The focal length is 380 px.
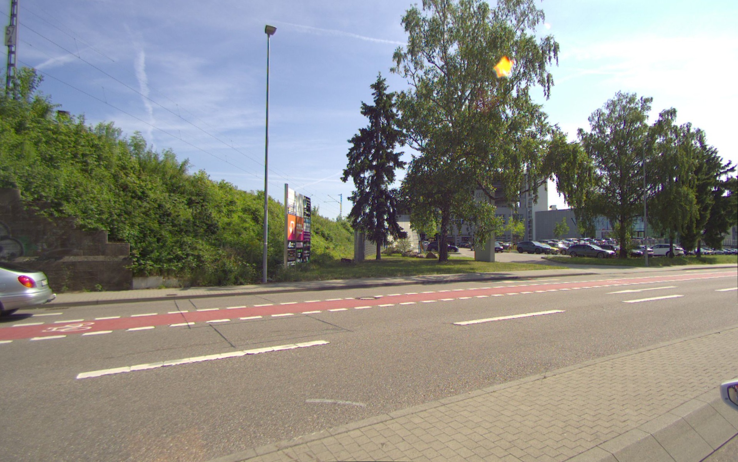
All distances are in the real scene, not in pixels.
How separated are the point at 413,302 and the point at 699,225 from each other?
159 ft

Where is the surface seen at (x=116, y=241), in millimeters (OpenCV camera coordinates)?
(-8924, 252, 13244)

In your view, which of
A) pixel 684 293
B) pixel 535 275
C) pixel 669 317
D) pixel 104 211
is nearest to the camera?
pixel 669 317

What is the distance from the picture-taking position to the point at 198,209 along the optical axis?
19379 mm

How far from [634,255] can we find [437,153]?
24.3 metres

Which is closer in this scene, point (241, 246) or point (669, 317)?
point (669, 317)

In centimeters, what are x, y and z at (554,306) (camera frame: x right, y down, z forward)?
(445, 170, 922)

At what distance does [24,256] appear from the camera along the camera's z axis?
11947 mm

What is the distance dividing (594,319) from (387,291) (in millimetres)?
6495

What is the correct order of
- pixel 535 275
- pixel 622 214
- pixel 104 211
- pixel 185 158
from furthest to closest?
pixel 622 214 > pixel 185 158 > pixel 535 275 > pixel 104 211

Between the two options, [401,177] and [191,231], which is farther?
[401,177]

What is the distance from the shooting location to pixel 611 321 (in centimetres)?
724

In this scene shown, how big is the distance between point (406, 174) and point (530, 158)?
886 centimetres

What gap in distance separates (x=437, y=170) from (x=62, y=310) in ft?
63.7

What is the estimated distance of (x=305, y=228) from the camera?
20322 millimetres

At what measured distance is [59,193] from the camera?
1288cm

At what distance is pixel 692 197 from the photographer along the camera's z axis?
1469 inches

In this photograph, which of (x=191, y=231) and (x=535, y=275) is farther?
(x=535, y=275)

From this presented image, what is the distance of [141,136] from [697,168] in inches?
1872

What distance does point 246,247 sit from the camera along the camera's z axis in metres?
19.3

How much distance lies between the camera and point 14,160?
40.6 ft

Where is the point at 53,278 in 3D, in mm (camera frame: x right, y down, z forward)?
(-7531, 1023, 8945)

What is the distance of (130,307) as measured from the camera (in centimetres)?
1007
